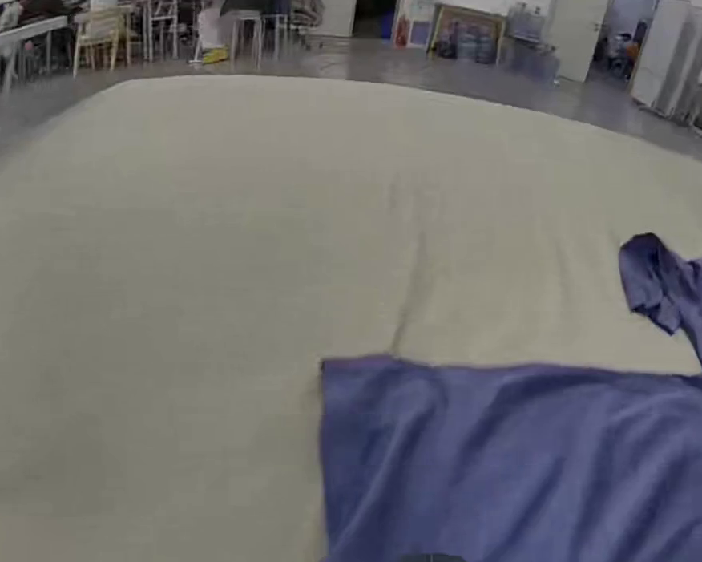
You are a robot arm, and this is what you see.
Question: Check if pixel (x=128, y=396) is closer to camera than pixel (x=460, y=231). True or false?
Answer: True.

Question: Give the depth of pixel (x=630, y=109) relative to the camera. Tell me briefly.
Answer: 5283mm.

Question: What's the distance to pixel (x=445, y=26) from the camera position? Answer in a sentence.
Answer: The camera is 5722mm from pixel (x=445, y=26).

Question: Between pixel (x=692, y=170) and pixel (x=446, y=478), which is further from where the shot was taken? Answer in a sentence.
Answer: Pixel (x=692, y=170) lies farther out.

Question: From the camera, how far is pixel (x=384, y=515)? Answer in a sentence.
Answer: It's roughly 243mm from the lens.

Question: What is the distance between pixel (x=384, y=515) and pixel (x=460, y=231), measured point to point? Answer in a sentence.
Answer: I get 366mm.

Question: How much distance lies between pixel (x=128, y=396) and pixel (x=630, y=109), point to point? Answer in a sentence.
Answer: My estimate is 6826mm.

